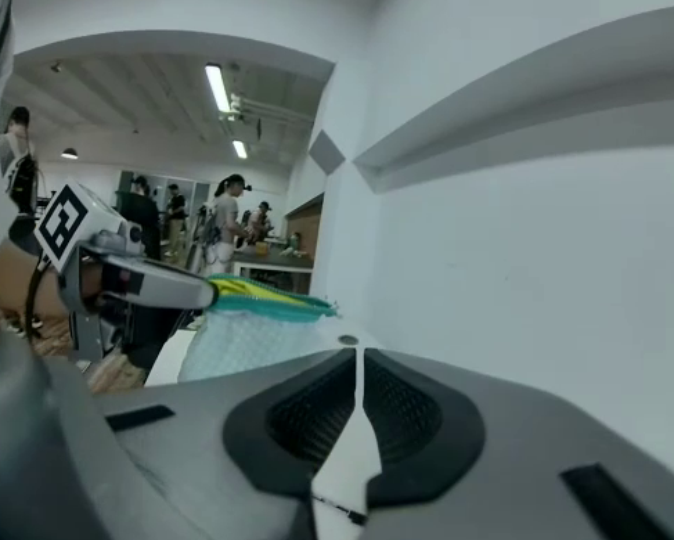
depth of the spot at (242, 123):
328.9cm
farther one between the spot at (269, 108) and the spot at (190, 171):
the spot at (190, 171)
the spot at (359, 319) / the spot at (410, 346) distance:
43.7cm
